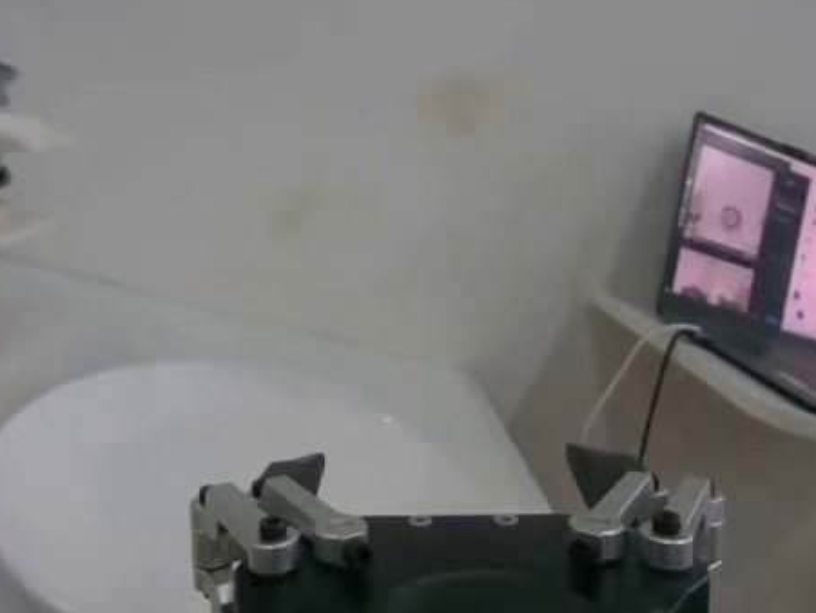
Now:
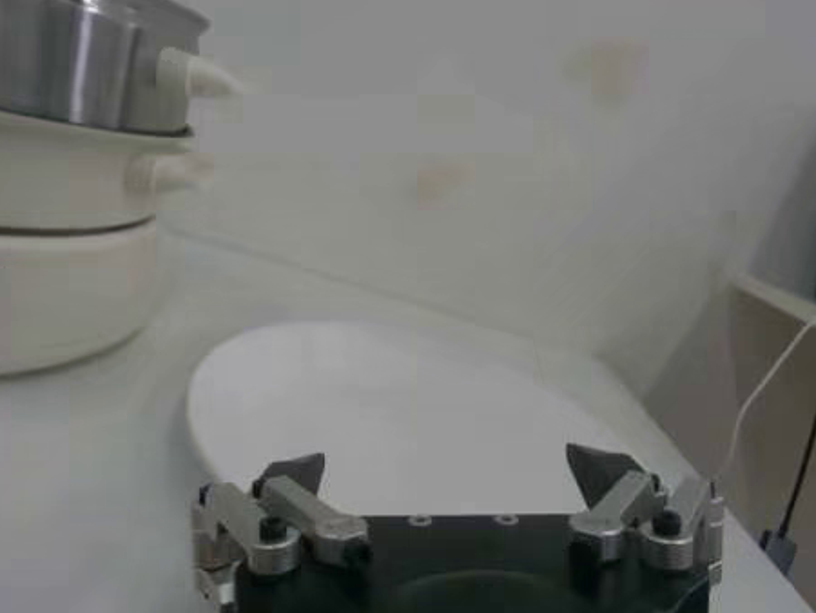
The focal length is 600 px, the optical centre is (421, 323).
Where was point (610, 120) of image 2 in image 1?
[467, 148]
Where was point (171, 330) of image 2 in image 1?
[4, 376]
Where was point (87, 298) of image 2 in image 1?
out of view
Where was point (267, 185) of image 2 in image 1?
[129, 215]
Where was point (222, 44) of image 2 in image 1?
[73, 74]
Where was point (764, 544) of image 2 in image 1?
hidden
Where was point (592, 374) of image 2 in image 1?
[457, 391]
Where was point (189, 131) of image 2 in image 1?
[5, 177]
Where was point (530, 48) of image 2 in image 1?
[386, 80]
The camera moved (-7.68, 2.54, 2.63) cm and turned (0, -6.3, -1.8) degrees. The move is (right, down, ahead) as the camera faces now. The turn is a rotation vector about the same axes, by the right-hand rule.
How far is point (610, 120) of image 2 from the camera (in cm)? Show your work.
Match in image 1: (467, 148)
Lens distortion: small
Corrected for the turn = (467, 148) rotated by (0, 6.3, 1.8) degrees = (540, 148)
Disparity in x = 540 − 610 = -70 px
Pixels from centre = 540 − 421 = 119 px
Depth = (focal length × move right − pixels from centre × move ahead) / disparity = (600 × (-7.68) − 119 × 2.63) / (-70) = (-4608 − 312.97) / (-70) = -4920.97 / (-70) = 70.3 cm
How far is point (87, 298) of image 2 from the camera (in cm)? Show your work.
Match in image 1: out of view, so can't triangulate
Depth by eye ≈ 35.6 cm
